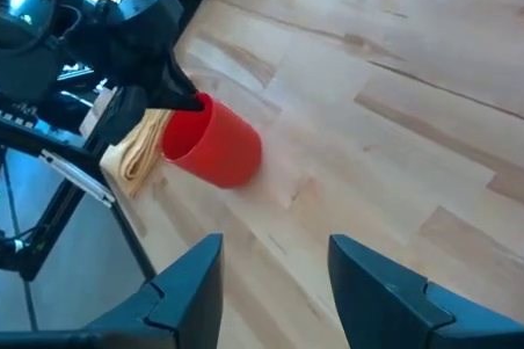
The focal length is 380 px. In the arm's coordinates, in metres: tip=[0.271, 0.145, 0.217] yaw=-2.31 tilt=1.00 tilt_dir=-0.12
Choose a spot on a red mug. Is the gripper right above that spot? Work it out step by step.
Red mug: at (211, 142)
Spot straight below the gripper: (480, 303)
Error right in the image ≈ -0.201 m
Error up in the image ≈ 0.170 m
Image right, in the arm's axes = (cos(yaw), sin(yaw)) = (cos(-2.31), sin(-2.31)) = (-0.674, -0.739)
Image up, in the arm's axes = (-sin(yaw), cos(yaw)) = (0.739, -0.674)
Move = error right × image right + error up × image up = -0.201 × (-0.674, -0.739) + 0.170 × (0.739, -0.674) = (0.261, 0.034) m
Target = tip + move = (0.271, 0.145) + (0.261, 0.034) = (0.532, 0.179) m
Length of the move = √(0.261² + 0.034²) = 0.263 m
Lined up (within 0.02 m)? 0.263 ≥ 0.02, so no
